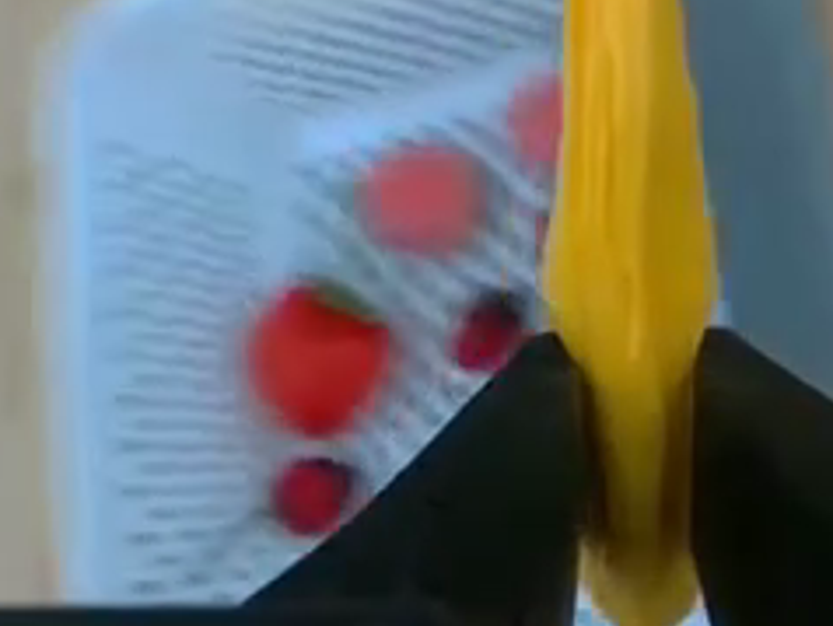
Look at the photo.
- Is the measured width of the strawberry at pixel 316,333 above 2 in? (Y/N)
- N.
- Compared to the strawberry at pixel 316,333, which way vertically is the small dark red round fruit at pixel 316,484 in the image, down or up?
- Down.
